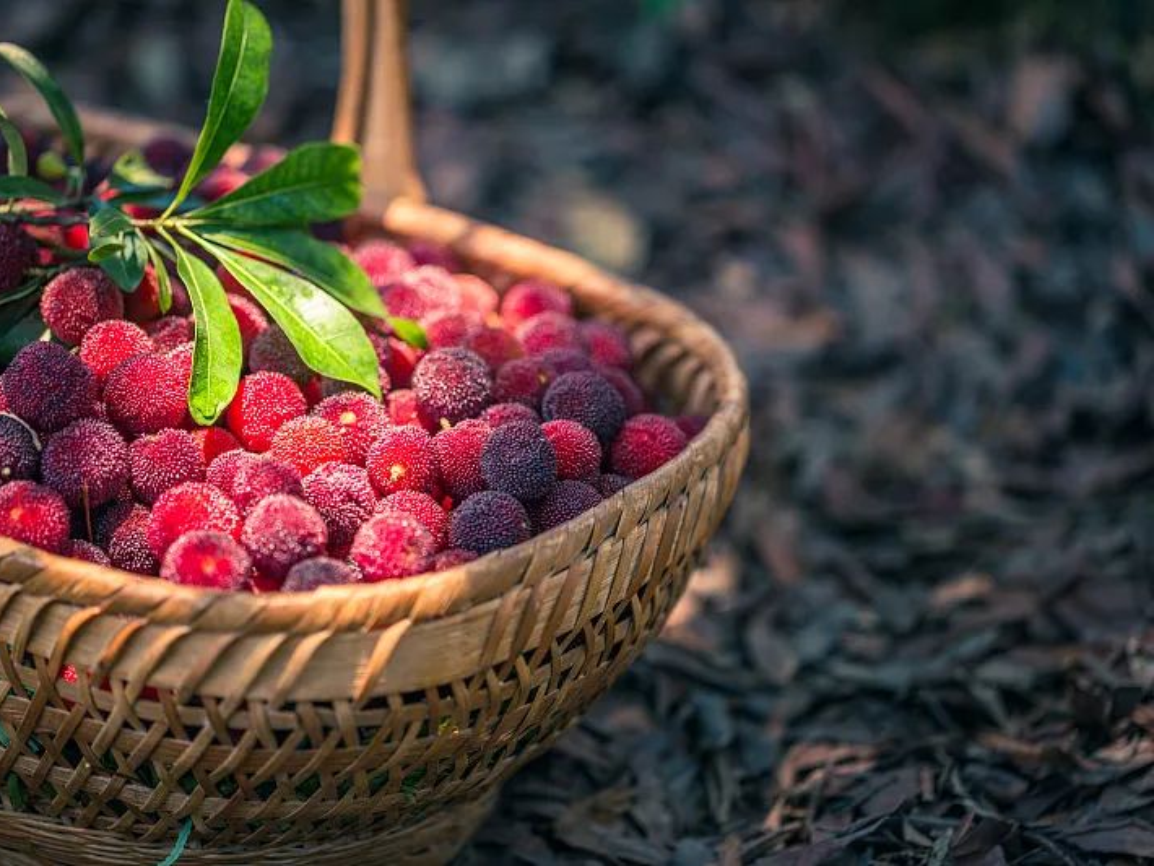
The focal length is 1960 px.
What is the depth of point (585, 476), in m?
0.556
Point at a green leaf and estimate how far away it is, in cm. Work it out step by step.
Position in the image: (306, 319)
Opposite edges: (190, 234), (381, 387)
Span in the image = √((381 − 190)² + (387 − 234)²) = 245 px
True span ≈ 6.8 cm
Distance from the camera = focal length × true span ÷ span in the image = 1960 × 6.8 ÷ 245 = 54.4 cm
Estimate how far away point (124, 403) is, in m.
0.539
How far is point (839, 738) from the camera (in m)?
0.637
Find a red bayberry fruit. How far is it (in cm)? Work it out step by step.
Position in the image: (252, 478)
Opposite edges: (207, 471), (299, 483)
Span in the image = √((299 − 207)² + (483 − 471)²) = 93 px
True span ≈ 2.5 cm
Distance from the camera = focal length × true span ÷ span in the image = 1960 × 2.5 ÷ 93 = 52.7 cm
